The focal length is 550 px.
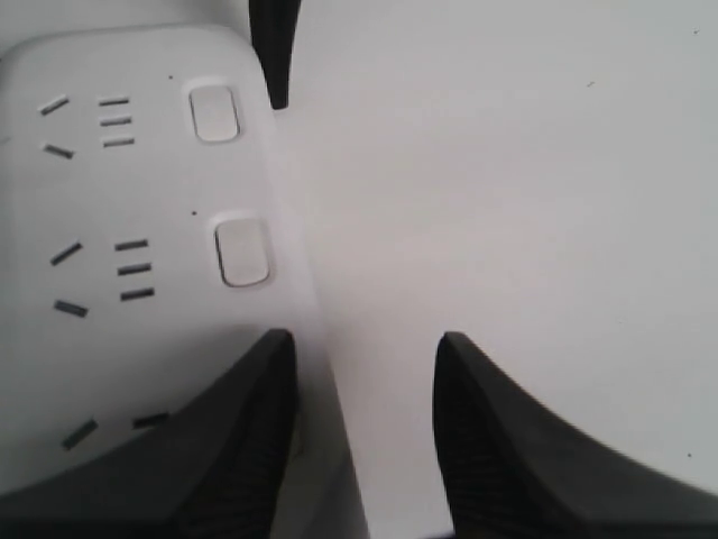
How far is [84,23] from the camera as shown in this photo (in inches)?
7.49

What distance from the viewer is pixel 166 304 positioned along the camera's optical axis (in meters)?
0.133

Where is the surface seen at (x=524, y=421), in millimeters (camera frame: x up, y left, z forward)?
(-26, -24, 81)

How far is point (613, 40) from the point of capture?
224mm

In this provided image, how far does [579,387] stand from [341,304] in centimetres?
7.8

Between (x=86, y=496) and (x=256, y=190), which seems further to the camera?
(x=256, y=190)

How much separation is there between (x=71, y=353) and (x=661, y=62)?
9.15 inches

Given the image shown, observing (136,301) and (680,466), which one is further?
(680,466)

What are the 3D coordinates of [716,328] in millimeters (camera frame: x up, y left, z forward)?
(-27, -119, 186)

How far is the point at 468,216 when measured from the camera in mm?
187

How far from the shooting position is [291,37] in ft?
0.528

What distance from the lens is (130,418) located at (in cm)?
12.4

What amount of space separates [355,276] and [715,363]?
0.121m

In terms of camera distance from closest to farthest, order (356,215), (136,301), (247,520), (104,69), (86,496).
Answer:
(86,496) → (247,520) → (136,301) → (104,69) → (356,215)

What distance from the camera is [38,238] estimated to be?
0.441 ft

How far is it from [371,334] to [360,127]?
73mm

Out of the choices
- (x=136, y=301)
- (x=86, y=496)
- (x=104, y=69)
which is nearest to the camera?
(x=86, y=496)

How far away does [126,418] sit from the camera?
0.123 meters

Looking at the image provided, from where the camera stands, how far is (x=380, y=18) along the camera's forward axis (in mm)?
210

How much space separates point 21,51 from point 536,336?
0.171m

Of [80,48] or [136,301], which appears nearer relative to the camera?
[136,301]

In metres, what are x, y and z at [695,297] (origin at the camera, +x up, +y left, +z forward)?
(-0.017, -0.114, 0.189)

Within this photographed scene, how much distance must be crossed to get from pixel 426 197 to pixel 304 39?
74 millimetres
